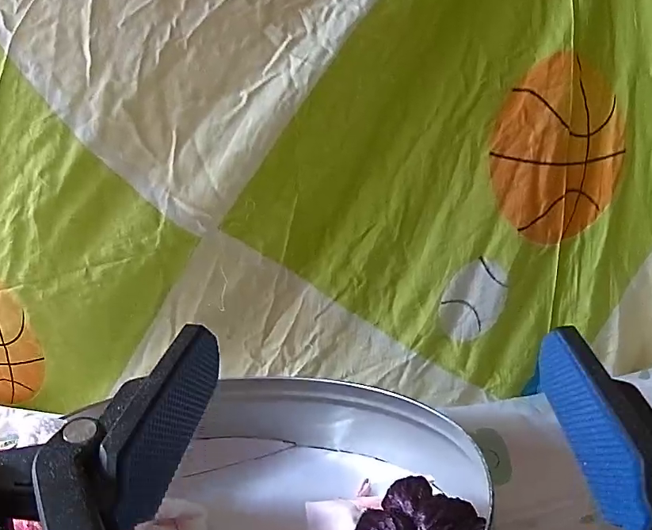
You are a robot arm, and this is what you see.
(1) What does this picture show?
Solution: Two gripper jaws reach toward a round silvery metal container with a dark purple ruffled item in it, in front of a green and cream cloth printed with sports balls.
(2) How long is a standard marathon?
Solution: About 42.2 kilometres (26.2 miles)
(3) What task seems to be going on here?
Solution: A gripper seems to be reaching toward a metal container, perhaps to pick up or place something in it.
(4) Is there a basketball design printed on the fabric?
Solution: Yes, there is.
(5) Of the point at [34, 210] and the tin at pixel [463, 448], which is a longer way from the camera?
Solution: the point at [34, 210]
